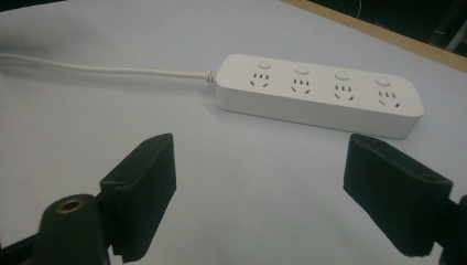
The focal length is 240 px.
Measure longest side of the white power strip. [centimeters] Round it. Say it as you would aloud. twenty centimetres
